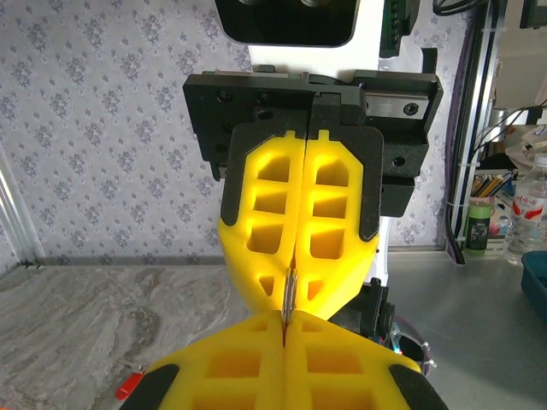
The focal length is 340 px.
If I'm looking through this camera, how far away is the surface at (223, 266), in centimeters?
74.1
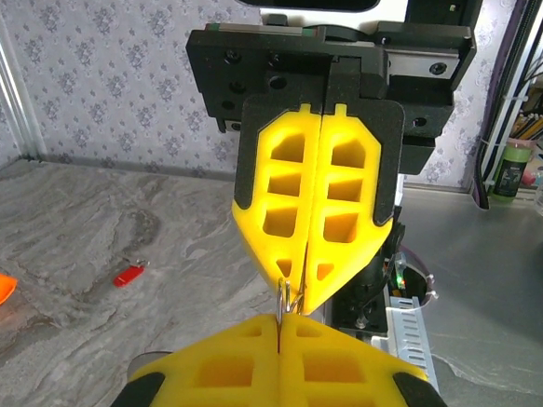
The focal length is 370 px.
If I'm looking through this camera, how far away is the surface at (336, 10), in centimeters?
13.4
